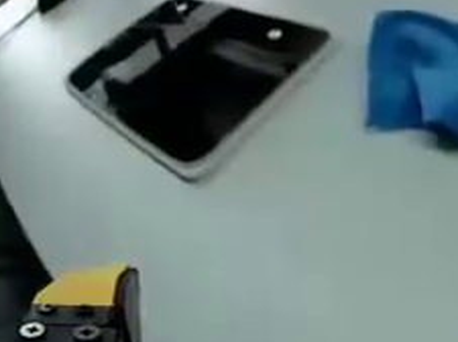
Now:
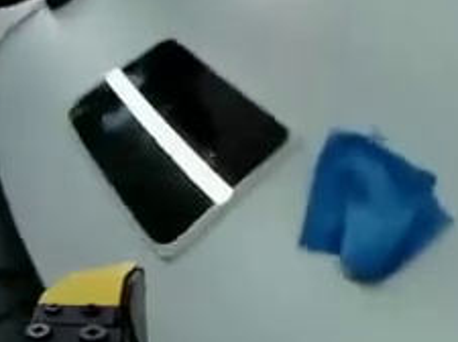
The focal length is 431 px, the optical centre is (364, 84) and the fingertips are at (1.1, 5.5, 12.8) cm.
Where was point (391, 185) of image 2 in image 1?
out of view
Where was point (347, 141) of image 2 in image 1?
[398, 16]
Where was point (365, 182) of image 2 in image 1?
[429, 47]
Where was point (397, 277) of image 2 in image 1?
out of view
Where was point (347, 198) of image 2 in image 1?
[413, 65]
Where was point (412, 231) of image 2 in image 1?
out of view
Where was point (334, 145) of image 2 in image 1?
[385, 22]
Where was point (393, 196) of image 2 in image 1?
out of view
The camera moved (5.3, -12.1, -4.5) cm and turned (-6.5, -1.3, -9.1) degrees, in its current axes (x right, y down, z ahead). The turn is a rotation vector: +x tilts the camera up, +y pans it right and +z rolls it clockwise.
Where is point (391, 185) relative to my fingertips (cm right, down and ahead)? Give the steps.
In image 1: out of view, so can't triangulate
Estimated depth ≈ 32.1 cm
Right of the camera ≈ 2.1 cm
Down from the camera ≈ 7.7 cm
From the fingertips = (right, down, depth) - fingertips = (2.1, 7.7, 32.1) - (1.1, 5.5, 12.8) = (1.0, 2.2, 19.3) cm
If I closed now, would that point be between the fingertips? no
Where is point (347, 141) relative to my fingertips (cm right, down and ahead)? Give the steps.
In image 1: (398, 16)
Lens distortion: small
Without the rotation = (398, 16) rotated by (6.5, 1.3, 9.1) degrees = (423, -28)
Shift in y = -28 - 141 = -169 px
Pixels from centre = -28 - 84 = -112 px
Depth = (focal length * move down - pixels from centre * move ahead) / shift = (431 * (-12.1) - (-112) * (-4.5)) / (-169) = (-5215.1 - 504) / (-169) = -5719.1 / (-169) = 33.8 cm
Right of the camera = (x - centre x) * depth / focal length = (347 - 364) * 33.8 / 431 = -1.3 cm
Down from the camera = (y - centre y) * depth / focal length = (141 - 84) * 33.8 / 431 = 4.5 cm
From the fingertips = (right, down, depth) - fingertips = (-1.3, 4.5, 33.8) - (1.1, 5.5, 12.8) = (-2.4, -1.0, 21.0) cm
If I closed now, would that point be between the fingertips? no
